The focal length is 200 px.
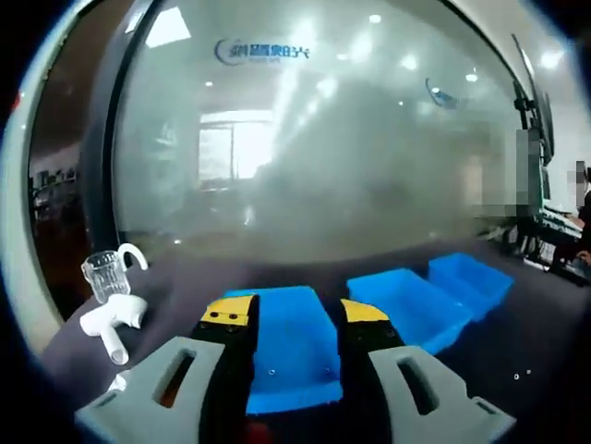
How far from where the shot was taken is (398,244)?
544 millimetres

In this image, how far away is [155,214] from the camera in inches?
15.31

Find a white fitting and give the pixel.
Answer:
(113, 319)

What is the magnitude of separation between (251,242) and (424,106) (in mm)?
659

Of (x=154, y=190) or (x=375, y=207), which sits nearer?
(x=154, y=190)

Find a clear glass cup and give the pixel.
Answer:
(106, 275)

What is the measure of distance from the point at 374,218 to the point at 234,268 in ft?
1.239

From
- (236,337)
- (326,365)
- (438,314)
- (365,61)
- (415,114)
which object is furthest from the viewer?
(415,114)

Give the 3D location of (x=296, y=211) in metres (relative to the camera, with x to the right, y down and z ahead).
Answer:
(-0.011, -0.006, 0.460)

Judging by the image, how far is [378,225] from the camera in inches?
20.22

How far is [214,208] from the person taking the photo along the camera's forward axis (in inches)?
16.55

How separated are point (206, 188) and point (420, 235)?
639 millimetres

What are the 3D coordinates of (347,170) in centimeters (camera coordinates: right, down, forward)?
(11.2, -10.6, 46.4)

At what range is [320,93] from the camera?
0.410 metres

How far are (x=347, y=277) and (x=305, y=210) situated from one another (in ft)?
0.602

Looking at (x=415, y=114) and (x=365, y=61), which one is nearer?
(x=365, y=61)

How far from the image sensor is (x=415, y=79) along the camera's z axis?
0.445 meters

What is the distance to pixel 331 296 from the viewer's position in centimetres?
32.0

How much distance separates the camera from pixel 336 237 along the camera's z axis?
0.496m
